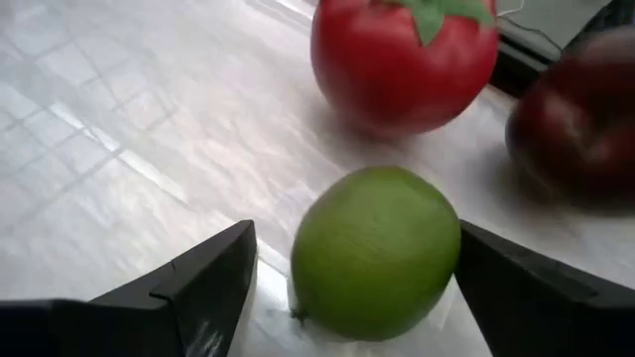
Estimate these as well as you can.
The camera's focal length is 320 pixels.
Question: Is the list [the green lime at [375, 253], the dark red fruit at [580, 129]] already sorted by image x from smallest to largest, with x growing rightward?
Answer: yes

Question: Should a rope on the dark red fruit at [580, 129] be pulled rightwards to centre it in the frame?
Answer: no

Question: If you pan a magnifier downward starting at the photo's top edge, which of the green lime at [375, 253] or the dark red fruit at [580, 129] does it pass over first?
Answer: the dark red fruit

